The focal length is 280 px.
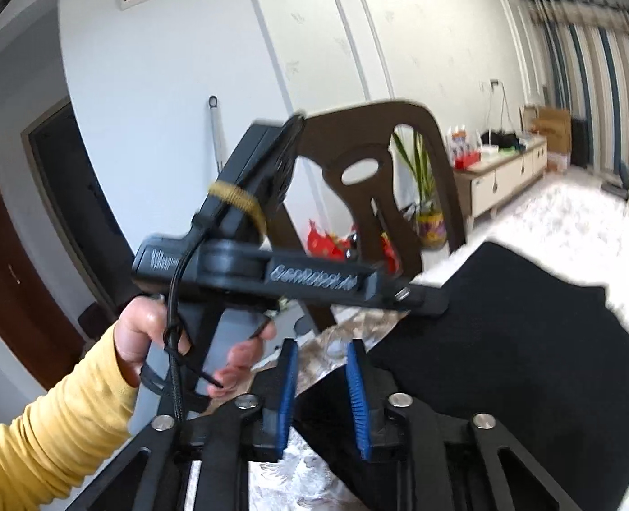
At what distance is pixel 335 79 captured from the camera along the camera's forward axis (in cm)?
116.8

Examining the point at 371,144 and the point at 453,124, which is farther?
the point at 453,124

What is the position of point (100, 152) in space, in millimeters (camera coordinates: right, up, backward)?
(-849, 430, -810)

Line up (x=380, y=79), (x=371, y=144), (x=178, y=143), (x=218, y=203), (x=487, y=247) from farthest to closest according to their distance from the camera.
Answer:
(x=380, y=79) > (x=178, y=143) > (x=371, y=144) > (x=487, y=247) > (x=218, y=203)

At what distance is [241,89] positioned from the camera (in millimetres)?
1001

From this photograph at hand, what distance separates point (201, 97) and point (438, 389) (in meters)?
1.21

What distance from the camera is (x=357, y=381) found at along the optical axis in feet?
0.29

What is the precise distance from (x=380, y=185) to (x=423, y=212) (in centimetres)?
116.3

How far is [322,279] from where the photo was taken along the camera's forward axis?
0.440 feet

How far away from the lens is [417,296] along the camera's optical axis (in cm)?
15.8

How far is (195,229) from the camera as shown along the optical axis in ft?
0.44

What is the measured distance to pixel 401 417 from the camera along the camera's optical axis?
67 millimetres

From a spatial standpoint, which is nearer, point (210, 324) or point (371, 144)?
point (210, 324)

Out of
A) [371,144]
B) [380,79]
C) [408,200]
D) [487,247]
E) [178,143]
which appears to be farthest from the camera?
[408,200]

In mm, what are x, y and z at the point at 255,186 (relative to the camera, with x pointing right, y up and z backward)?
(-34, 41, -157)

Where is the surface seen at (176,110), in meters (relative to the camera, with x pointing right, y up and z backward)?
(-0.549, 0.589, -0.909)

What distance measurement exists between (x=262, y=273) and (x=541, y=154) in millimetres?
2903

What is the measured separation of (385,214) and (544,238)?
29.6cm

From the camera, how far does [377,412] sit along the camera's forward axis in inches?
2.79

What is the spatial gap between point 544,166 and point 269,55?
260.2 cm

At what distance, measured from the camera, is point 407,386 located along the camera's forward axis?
14.1cm

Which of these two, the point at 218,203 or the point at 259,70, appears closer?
the point at 218,203

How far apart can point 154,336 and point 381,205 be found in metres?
0.42
